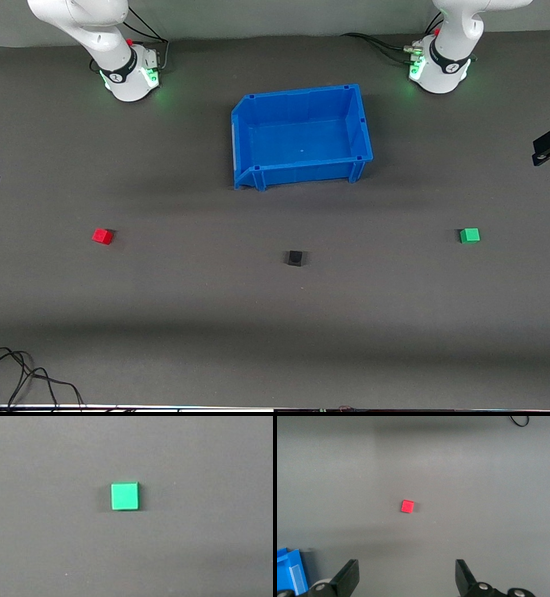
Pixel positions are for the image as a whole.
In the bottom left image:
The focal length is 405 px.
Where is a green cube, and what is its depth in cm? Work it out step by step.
Pixel: (125, 497)
Endpoints: (125, 481), (125, 511)
Size in the image = 511 - 481 = 30 px
Physical size ~ 4.2 cm
Distance = focal length * physical size / size in the image = 405 * 4.2 / 30 = 56.7 cm
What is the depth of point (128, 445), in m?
0.57
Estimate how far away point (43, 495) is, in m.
0.59
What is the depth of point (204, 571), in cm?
60.8
